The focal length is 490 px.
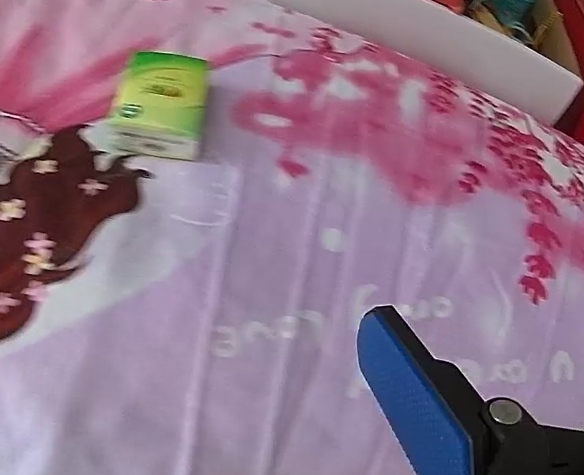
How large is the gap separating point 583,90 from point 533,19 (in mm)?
126

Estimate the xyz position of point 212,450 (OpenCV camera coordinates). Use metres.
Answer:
(-0.028, 0.087, 0.184)

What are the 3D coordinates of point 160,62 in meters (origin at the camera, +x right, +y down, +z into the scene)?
(-0.074, -0.101, 0.261)

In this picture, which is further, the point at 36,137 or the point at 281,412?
the point at 36,137

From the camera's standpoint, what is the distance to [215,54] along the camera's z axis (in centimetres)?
30.5

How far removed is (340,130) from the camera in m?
0.295

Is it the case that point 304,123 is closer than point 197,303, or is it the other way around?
point 197,303

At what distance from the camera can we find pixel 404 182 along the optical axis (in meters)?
0.289

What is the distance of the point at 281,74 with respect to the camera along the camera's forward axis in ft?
1.014

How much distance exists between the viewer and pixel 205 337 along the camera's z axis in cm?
20.8

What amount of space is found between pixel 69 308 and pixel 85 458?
0.067 m

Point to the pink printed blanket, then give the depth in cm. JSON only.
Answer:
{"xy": [171, 385], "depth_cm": 19.3}

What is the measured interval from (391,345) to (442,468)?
0.106ft

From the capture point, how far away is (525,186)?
31.9 cm

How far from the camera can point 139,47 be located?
0.292 meters

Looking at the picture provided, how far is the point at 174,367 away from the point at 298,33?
25.7 centimetres

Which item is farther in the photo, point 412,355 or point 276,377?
point 276,377

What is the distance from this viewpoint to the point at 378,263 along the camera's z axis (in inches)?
10.03
